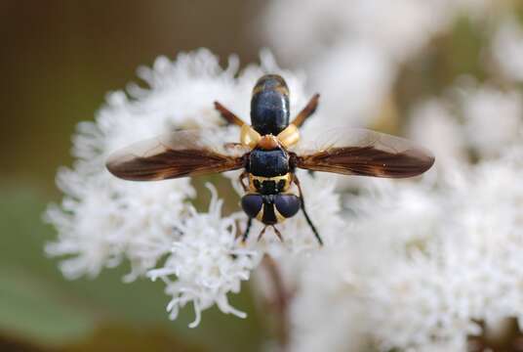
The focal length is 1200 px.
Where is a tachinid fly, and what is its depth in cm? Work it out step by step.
Pixel: (270, 156)
Edge pixels: (109, 159), (431, 156)
Size in pixels = sqrt((431 - 109)^2 + (159 - 156)^2) = 322 px
Physical size ≈ 1.8 cm
Distance = focal length * physical size / size in pixels = 1200 * 1.8 / 322 = 6.7 cm
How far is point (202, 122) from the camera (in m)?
0.077
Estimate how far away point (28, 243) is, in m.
0.090
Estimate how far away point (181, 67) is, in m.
0.081
